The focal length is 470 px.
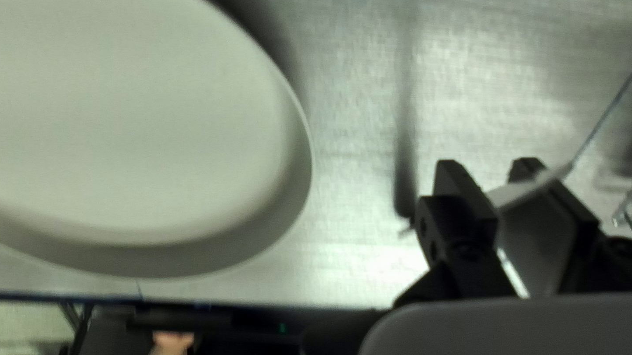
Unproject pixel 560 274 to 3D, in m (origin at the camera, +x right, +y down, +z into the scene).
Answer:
(0.066, 0.026, 0.130)

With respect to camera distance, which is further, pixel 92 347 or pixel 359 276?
pixel 92 347

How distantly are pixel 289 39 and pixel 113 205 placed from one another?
17.9 cm

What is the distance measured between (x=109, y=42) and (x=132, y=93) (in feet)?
0.104

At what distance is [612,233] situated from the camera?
0.357 metres

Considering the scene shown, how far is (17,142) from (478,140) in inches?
10.97

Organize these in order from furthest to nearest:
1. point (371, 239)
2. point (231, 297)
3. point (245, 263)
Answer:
1. point (231, 297)
2. point (371, 239)
3. point (245, 263)

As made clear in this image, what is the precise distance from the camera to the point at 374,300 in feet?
1.413

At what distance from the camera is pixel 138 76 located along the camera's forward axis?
0.249 metres

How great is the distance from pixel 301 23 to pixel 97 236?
231mm

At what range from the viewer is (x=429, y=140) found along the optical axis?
0.944 ft

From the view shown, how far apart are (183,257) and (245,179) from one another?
97 millimetres

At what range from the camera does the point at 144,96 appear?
258 mm

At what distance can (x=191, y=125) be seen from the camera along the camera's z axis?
27.4 centimetres

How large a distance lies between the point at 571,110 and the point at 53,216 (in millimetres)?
345

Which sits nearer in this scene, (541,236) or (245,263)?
(541,236)

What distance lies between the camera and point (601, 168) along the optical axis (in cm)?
30.6

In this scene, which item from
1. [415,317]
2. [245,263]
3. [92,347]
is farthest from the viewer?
[92,347]

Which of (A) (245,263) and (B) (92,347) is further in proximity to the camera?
(B) (92,347)

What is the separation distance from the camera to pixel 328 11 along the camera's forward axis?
227mm

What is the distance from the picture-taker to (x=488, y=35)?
238mm

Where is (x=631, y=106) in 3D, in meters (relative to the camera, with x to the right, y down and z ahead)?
(0.174, -0.039, 0.270)

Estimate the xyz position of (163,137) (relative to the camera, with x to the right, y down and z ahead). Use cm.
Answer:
(-9.2, -2.4, 28.1)
